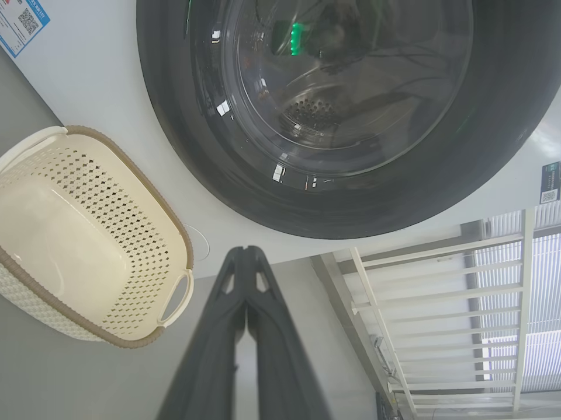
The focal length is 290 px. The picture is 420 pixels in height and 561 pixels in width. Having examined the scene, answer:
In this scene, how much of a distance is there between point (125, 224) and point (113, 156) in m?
0.138

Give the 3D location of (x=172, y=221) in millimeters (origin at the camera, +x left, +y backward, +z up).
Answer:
(188, -483, -21)

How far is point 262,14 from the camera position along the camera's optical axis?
360 mm

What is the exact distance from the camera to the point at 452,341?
1.824m

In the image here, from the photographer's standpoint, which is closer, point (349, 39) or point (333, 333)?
point (349, 39)

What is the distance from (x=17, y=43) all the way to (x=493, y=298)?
6.753ft

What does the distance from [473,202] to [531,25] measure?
0.242 m

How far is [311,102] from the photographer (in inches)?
16.27

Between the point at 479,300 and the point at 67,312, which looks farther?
the point at 479,300

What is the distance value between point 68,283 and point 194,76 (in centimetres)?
36.4

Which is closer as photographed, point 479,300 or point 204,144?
point 204,144

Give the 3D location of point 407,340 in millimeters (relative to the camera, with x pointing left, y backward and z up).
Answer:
(-798, -1867, -828)

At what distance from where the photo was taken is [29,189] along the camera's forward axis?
383mm

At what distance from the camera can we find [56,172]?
396mm

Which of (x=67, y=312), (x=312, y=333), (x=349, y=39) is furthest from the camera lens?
(x=312, y=333)

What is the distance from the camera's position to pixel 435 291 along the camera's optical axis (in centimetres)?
160.7

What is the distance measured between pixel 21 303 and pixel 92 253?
0.493 ft

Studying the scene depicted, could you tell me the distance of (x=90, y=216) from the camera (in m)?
0.466

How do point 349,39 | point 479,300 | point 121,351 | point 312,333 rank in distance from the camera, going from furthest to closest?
point 479,300 → point 312,333 → point 121,351 → point 349,39

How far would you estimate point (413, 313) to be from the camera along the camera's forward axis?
1.716 m

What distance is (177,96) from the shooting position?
0.353 meters

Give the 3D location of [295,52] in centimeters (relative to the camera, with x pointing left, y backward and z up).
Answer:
(-2.1, -38.2, 21.2)

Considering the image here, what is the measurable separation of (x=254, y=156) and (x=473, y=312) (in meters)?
1.778
